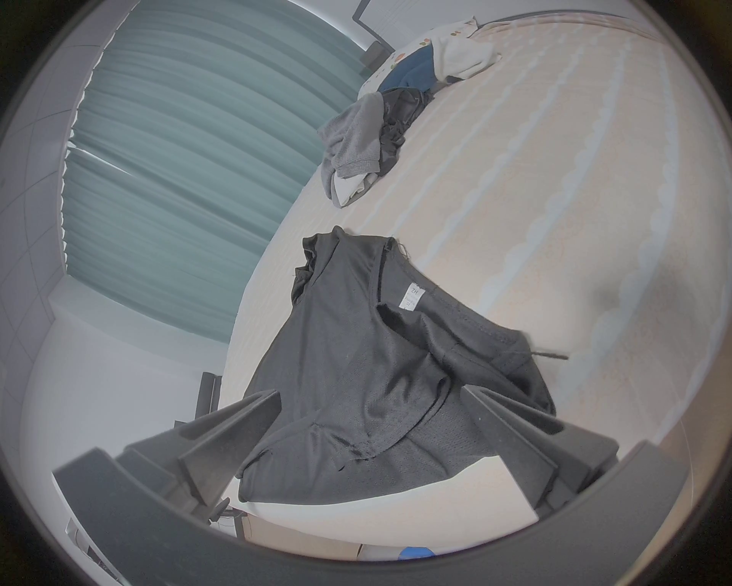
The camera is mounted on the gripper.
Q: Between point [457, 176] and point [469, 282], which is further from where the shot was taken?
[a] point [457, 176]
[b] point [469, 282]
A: [a]
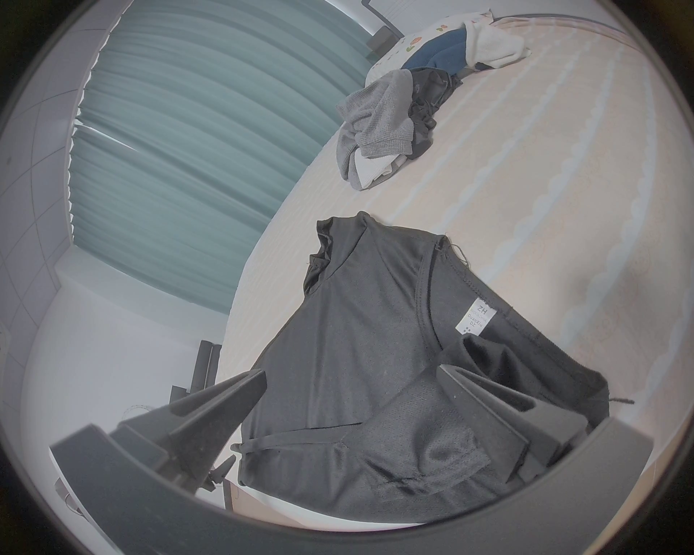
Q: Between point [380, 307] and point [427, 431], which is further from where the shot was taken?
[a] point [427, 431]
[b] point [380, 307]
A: [b]
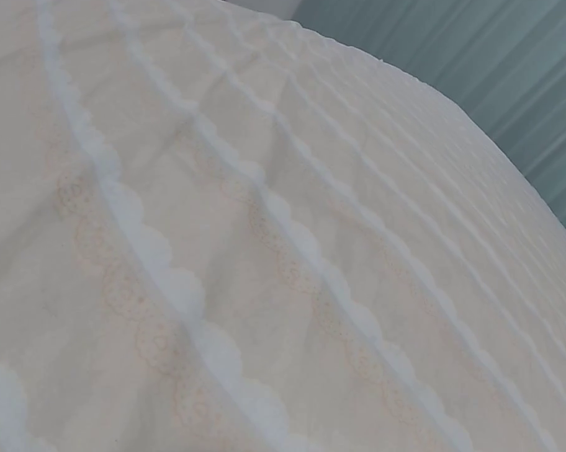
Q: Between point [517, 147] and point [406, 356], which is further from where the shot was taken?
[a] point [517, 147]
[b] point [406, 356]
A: [a]
